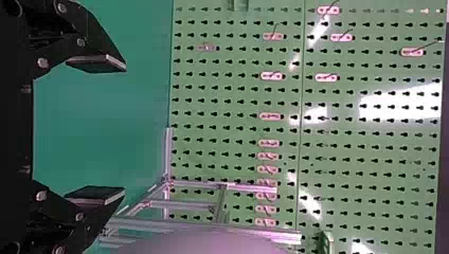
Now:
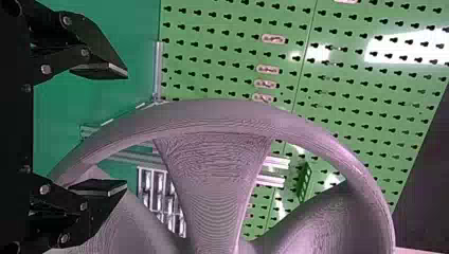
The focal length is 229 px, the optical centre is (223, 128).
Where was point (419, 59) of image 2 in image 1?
[406, 120]
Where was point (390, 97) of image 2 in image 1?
[390, 157]
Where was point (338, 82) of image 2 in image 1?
[336, 147]
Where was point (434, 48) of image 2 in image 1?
[415, 109]
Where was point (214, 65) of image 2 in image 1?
[219, 143]
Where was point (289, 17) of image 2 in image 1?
[281, 96]
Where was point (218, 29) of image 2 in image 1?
[220, 112]
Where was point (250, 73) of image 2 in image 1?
[253, 148]
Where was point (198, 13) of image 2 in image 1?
[202, 100]
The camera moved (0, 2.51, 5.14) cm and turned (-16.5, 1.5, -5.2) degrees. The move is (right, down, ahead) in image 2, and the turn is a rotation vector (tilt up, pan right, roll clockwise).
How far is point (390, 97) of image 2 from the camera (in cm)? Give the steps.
Same point in image 1: (390, 157)
Lens distortion: small
With the camera's turn undone = (390, 157) rotated by (16.5, -1.5, 5.2) degrees = (380, 105)
Disparity in x = 380 - 390 = -10 px
Pixels from centre = 380 - 223 = 157 px
Depth = (focal length × move right - pixels from centre × move ahead) / disparity = (229 × 0 - 157 × 5.14) / (-10) = (0 - 806.98) / (-10) = -806.98 / (-10) = 80.7 cm
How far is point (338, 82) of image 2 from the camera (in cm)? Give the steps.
Same point in image 1: (336, 147)
Lens distortion: small
With the camera's turn undone = (336, 147) rotated by (16.5, -1.5, 5.2) degrees = (331, 91)
Disparity in y = 91 - 82 = 9 px, too small to triangulate
Depth ≈ 78.6 cm
